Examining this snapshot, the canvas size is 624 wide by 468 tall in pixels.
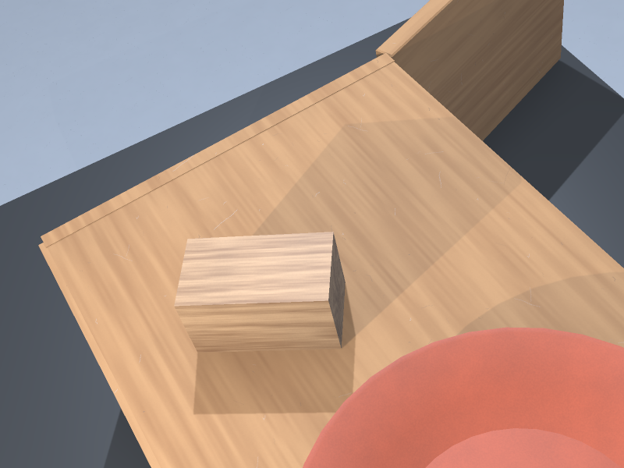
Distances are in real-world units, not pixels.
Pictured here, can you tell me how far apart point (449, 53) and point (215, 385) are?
1.055 feet

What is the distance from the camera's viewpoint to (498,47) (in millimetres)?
712

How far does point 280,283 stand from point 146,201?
0.148m

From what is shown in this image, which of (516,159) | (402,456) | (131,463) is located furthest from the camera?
(516,159)

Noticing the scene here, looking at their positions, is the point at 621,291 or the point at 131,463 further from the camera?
the point at 131,463

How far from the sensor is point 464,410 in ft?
1.384

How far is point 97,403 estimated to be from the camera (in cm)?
67.0

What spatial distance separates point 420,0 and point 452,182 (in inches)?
71.25

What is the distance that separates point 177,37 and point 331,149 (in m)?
1.842

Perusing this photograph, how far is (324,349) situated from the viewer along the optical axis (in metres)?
0.465

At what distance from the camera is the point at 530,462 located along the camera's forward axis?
0.406 metres

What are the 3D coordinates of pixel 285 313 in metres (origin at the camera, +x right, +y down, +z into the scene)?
(-0.013, 0.039, 0.442)

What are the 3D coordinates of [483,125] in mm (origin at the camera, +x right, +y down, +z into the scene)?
(144, -90, 754)

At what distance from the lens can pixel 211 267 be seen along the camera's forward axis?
455 mm

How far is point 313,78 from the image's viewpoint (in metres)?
0.856

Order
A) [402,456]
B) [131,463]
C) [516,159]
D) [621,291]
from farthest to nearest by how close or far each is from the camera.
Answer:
1. [516,159]
2. [131,463]
3. [621,291]
4. [402,456]

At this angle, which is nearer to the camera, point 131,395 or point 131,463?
point 131,395

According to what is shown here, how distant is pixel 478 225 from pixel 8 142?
186.4 centimetres

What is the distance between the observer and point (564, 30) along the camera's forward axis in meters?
2.080

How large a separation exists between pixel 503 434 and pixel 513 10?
1.302ft

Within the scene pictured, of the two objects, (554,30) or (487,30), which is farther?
(554,30)

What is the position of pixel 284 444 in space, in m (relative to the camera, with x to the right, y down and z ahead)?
(-0.013, 0.101, 0.436)

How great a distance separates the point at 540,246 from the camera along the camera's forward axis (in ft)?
1.587
